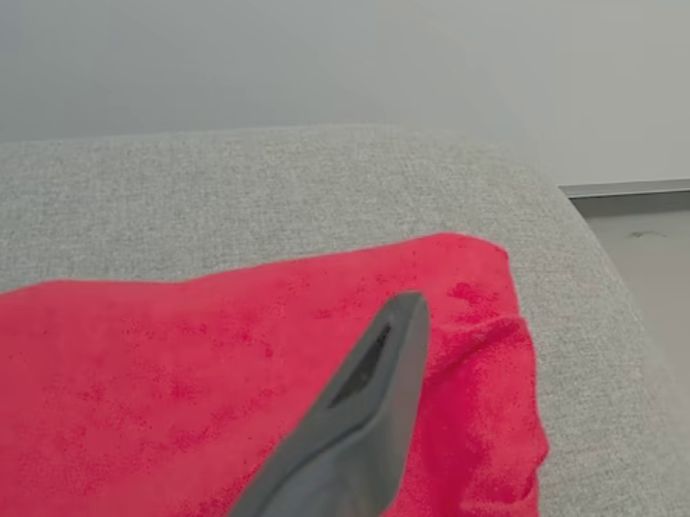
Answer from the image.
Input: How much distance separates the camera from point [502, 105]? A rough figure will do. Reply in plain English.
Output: Maybe 71 centimetres.
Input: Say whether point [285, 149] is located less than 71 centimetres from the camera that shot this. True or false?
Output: true
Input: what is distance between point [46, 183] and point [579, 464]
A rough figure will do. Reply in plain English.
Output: Just about 27 centimetres.
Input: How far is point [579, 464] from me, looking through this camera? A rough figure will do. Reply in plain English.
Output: Somewhere near 24 centimetres.
